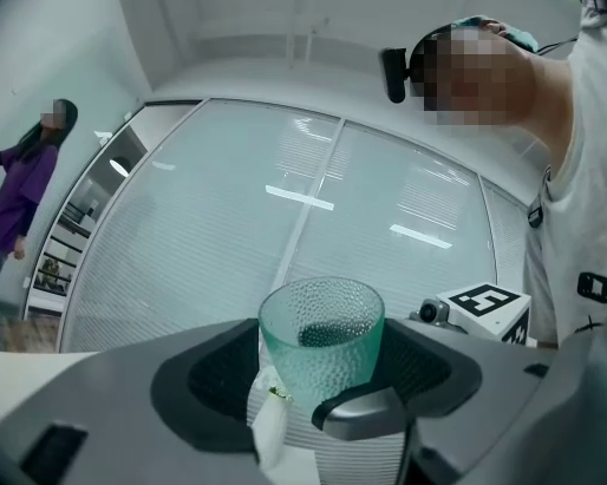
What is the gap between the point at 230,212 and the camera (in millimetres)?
750

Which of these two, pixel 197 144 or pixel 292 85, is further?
pixel 292 85

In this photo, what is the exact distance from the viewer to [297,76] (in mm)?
1257

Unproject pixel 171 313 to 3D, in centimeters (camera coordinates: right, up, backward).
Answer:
(-50.8, -27.0, -59.0)

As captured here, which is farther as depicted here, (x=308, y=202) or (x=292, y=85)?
(x=292, y=85)

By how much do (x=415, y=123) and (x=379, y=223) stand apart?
41.08 inches

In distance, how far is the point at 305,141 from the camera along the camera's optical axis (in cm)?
93.2

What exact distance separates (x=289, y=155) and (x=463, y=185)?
1126 millimetres

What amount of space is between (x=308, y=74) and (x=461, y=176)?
61.91 inches

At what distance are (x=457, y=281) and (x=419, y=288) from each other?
0.231 m

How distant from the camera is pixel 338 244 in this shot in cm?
70.4

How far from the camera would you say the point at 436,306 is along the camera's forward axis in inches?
5.28

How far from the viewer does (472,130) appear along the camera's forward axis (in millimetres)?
1165

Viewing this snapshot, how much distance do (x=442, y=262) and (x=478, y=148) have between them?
139.6 cm

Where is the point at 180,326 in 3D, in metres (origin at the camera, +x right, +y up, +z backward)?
(-0.464, -0.310, -0.574)

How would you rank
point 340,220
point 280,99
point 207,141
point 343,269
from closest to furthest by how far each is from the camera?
point 343,269
point 340,220
point 207,141
point 280,99

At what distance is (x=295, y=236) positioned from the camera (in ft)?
2.329

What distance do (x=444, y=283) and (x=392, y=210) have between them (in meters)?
0.419

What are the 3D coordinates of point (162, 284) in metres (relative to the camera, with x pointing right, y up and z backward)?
(-0.573, -0.172, -0.628)

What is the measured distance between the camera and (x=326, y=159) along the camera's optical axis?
87.5 cm

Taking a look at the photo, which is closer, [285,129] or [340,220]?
[340,220]

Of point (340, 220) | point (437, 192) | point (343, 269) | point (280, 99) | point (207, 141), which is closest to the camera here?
point (343, 269)

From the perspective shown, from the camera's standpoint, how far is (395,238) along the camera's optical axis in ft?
2.359
